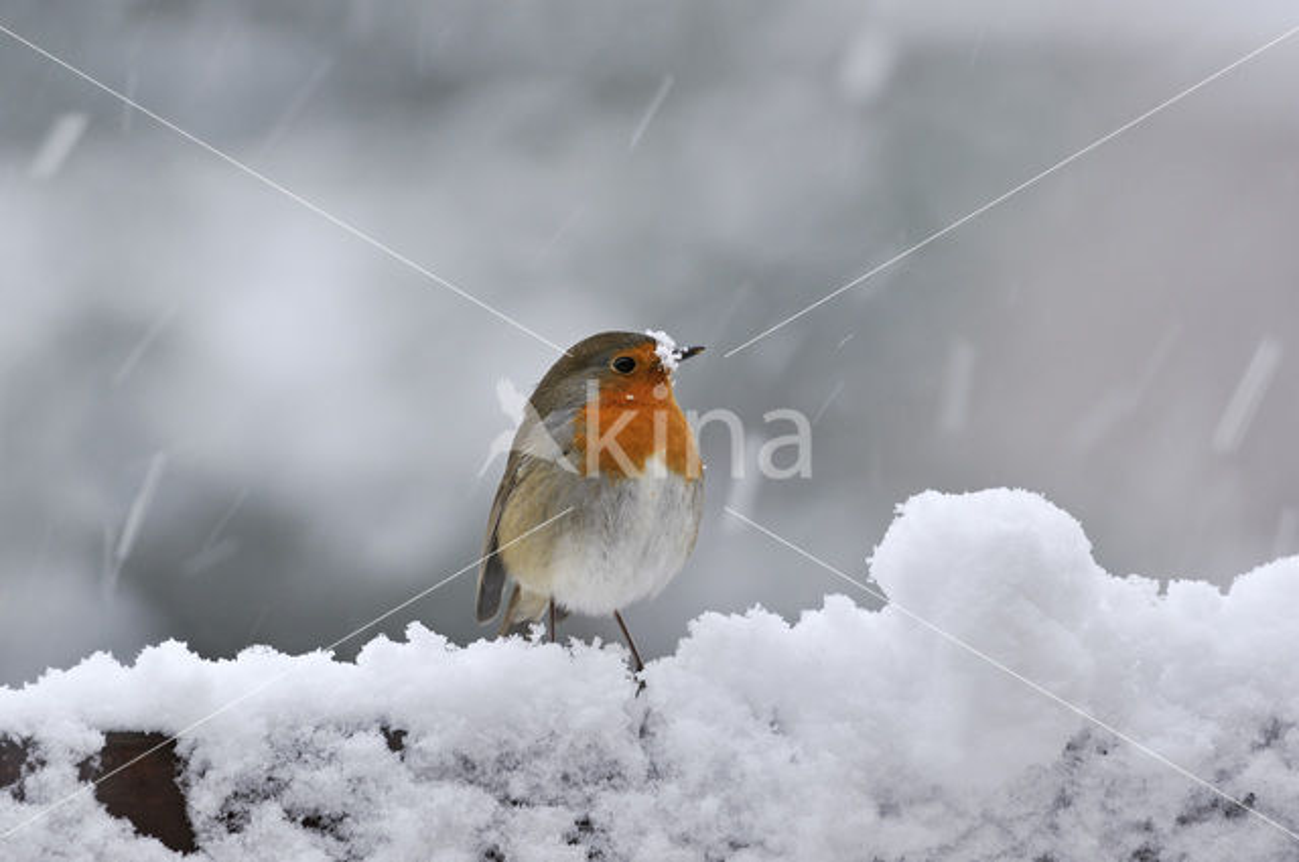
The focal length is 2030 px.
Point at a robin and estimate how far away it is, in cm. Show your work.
Location: (595, 487)
Edges: (551, 637), (652, 333)
Apparent size = √((652 − 551)² + (637 − 333)²) = 320 px
True size ≈ 11.3 cm
Depth = focal length × true size ÷ apparent size = 2030 × 11.3 ÷ 320 = 71.7 cm
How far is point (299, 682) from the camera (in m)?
0.49
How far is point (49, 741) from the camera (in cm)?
47.2
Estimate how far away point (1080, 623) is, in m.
0.48
